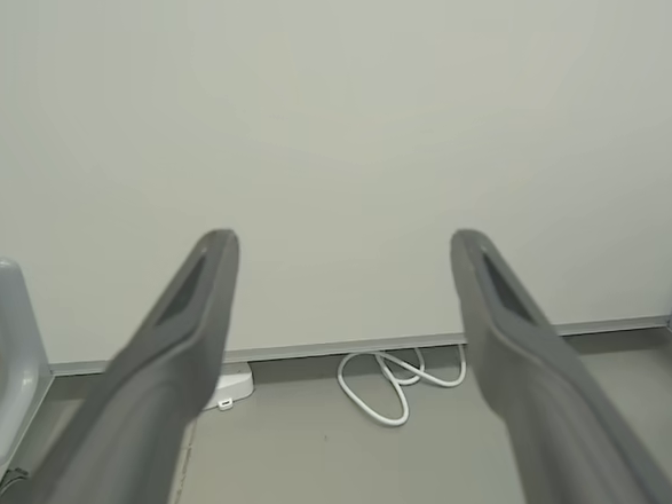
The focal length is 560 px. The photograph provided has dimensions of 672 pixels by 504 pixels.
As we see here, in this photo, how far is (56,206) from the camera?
686mm

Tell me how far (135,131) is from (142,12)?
0.134 metres

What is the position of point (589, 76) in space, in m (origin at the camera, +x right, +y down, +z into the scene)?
(0.312, -0.216, 0.660)

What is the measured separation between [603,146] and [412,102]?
0.266 m

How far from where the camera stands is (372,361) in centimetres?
90.2

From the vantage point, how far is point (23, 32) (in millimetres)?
586

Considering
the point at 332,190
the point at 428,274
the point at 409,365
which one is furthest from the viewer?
the point at 409,365

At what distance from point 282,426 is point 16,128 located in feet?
1.650

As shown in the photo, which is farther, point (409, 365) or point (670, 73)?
point (409, 365)

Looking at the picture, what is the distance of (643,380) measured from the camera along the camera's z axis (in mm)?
851

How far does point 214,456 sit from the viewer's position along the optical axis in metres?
0.755

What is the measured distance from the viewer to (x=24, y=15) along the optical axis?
1.895 ft

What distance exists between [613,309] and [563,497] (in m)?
0.878

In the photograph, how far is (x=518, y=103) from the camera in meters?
0.670

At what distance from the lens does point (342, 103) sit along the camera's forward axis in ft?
2.139

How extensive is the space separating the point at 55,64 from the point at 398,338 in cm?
56.4

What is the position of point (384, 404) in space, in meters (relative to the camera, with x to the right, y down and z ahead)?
(0.071, 0.219, 0.824)

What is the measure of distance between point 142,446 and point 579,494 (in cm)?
5.1

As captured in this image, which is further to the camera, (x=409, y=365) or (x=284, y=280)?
(x=409, y=365)

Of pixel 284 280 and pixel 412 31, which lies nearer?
pixel 412 31

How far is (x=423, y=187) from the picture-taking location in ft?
2.344

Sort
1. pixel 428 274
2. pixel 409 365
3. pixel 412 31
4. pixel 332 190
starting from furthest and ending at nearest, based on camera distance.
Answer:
pixel 409 365 > pixel 428 274 > pixel 332 190 > pixel 412 31

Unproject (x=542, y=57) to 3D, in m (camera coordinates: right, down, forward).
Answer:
(0.248, -0.232, 0.644)
